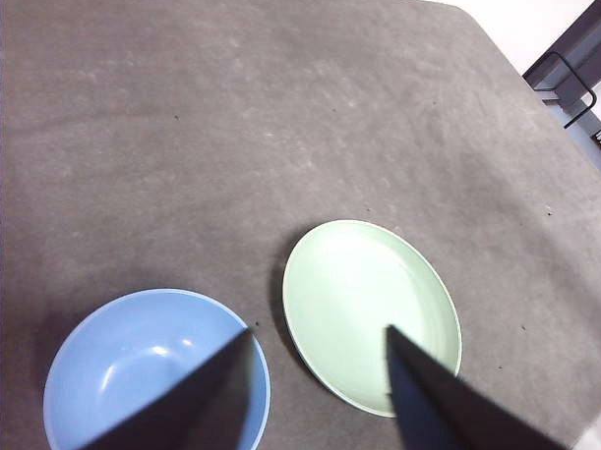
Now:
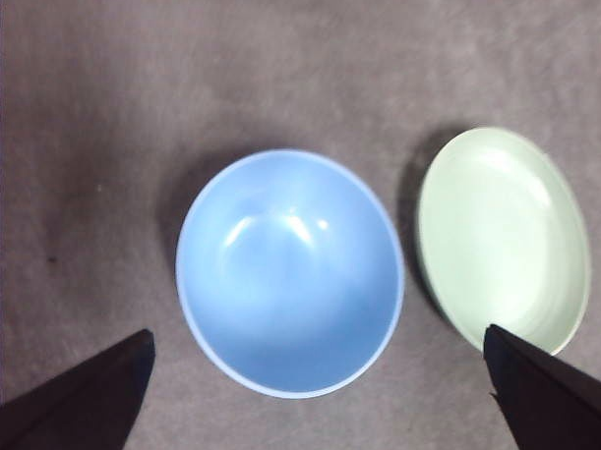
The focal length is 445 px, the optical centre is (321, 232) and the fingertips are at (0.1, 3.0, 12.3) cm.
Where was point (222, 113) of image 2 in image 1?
[87, 276]
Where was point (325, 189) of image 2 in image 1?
[185, 314]
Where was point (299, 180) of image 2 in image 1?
[158, 314]
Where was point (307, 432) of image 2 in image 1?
out of view
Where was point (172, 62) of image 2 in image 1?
[35, 246]
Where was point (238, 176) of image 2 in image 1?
[94, 327]
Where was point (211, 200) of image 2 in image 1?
[72, 355]
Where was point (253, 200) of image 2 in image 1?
[117, 345]
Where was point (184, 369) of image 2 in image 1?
out of view
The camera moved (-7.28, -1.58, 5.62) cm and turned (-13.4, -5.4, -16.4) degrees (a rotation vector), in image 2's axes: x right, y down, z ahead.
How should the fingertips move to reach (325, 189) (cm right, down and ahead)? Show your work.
In image 1: (185, 314)
Lens distortion: small
With the camera's turn undone = (185, 314) rotated by (13.4, 5.4, 16.4) degrees = (228, 175)
Disparity in x = 228 - 325 = -97 px
Pixels from centre = 228 - 321 = -93 px
Depth = (focal length * move right - pixels from centre * move ahead) / disparity = (445 * (-7.28) - (-93) * 5.62) / (-97) = (-3239.6 - (-522.66)) / (-97) = -2716.94 / (-97) = 28.0 cm
Right of the camera = (x - centre x) * depth / focal length = (325 - 321) * 28.0 / 445 = 0.3 cm
Down from the camera = (y - centre y) * depth / focal length = (189 - 232) * 28.0 / 445 = -2.7 cm
From the fingertips = (right, down, depth) - fingertips = (0.3, -2.7, 28.0) - (0.1, 3.0, 12.3) = (0.2, -5.7, 15.7) cm
Is that point where the fingertips would close? no
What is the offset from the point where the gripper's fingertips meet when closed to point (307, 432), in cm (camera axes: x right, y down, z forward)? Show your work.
In image 1: out of view, so can't triangulate
Estimated depth ~ 28.9 cm
Right of the camera = (x - centre x) * depth / focal length = (307 - 321) * 28.9 / 445 = -0.9 cm
Down from the camera = (y - centre y) * depth / focal length = (432 - 232) * 28.9 / 445 = 13.0 cm
From the fingertips = (right, down, depth) - fingertips = (-0.9, 13.0, 28.9) - (0.1, 3.0, 12.3) = (-1.0, 10.0, 16.6) cm
Is that point where the fingertips would close? no
